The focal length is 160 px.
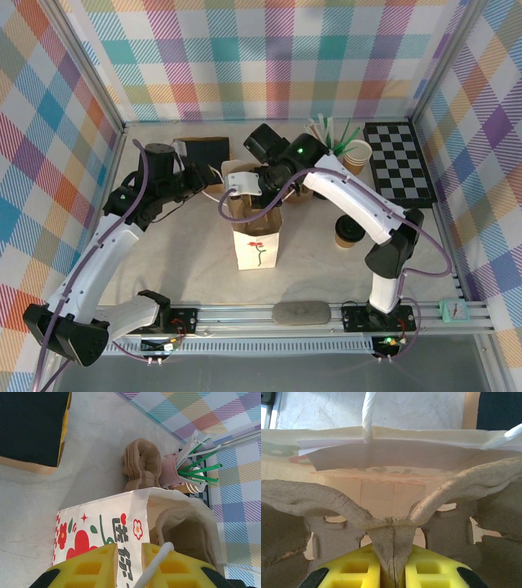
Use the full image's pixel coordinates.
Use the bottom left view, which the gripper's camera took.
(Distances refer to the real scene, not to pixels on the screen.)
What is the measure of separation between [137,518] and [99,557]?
0.234 feet

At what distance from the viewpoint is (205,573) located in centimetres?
5.9

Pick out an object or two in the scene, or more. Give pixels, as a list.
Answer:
- white rope handle (156, 563)

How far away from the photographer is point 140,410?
0.597m

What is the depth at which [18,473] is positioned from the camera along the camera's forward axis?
0.297m

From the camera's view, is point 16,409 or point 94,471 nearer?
point 16,409

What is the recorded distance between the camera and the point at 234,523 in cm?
71.4

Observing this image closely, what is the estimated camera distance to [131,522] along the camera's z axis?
0.473ft

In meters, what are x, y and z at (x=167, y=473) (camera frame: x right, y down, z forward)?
(0.119, -0.051, 0.480)

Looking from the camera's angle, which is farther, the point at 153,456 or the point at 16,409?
the point at 153,456

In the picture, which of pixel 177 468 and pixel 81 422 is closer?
pixel 81 422

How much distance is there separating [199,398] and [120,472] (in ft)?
1.315

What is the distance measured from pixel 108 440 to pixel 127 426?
0.106 m

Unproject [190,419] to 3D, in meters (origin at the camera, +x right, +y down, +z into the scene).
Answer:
(0.257, -0.294, 0.664)

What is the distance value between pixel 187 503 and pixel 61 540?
0.735 ft

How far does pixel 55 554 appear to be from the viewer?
0.298m

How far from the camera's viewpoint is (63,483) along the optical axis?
0.352 m

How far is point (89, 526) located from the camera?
0.203m
